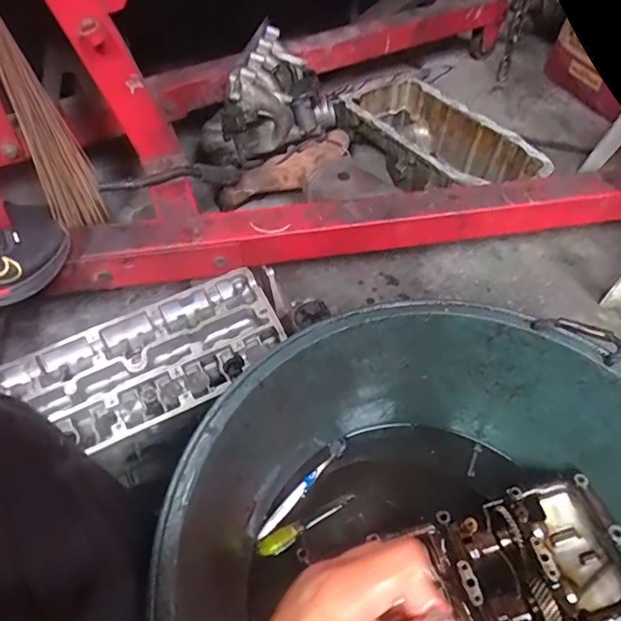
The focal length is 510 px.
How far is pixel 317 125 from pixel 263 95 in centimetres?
15.7

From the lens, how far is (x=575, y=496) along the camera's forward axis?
0.675 metres

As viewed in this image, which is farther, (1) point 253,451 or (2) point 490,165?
(2) point 490,165

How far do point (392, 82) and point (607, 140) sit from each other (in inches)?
19.98

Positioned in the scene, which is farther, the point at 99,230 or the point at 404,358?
the point at 99,230

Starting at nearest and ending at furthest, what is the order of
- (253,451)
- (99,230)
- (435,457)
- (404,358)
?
(253,451), (404,358), (99,230), (435,457)

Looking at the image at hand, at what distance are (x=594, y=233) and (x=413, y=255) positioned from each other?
409 millimetres

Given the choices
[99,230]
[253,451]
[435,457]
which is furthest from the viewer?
[435,457]

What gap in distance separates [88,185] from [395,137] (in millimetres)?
637

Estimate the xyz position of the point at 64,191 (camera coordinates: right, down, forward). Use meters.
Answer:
(-0.474, -0.231, 0.979)

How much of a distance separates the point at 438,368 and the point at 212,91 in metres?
0.865

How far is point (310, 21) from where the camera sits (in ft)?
4.681

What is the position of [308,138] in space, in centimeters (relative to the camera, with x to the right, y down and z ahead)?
(-0.5, -37.5, 110.6)

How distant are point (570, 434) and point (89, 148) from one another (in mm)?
1167

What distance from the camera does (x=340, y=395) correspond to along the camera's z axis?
0.716 metres

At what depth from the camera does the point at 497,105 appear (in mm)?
1450

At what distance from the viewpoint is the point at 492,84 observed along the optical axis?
4.849 feet

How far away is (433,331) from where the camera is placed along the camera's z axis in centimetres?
66.1

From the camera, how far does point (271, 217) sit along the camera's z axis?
34.40 inches

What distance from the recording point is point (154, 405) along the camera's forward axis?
70.7 cm

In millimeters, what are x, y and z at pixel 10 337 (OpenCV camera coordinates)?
(-562, 50, 949)

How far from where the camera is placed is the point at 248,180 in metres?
1.112

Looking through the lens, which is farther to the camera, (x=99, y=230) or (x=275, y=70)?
(x=275, y=70)
